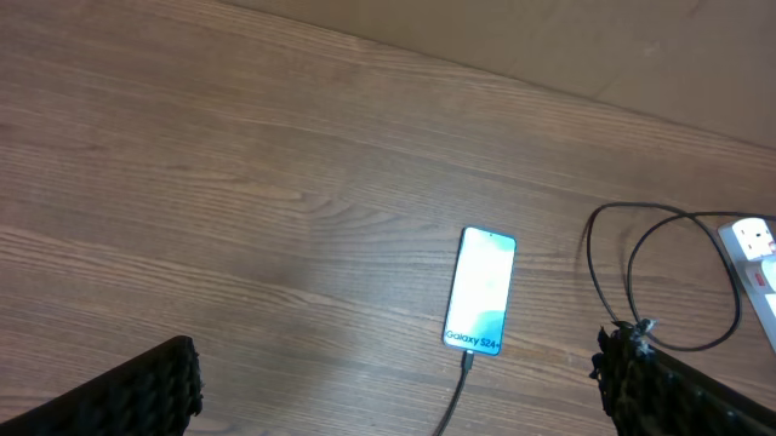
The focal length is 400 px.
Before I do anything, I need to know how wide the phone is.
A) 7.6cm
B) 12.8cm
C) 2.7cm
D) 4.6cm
A

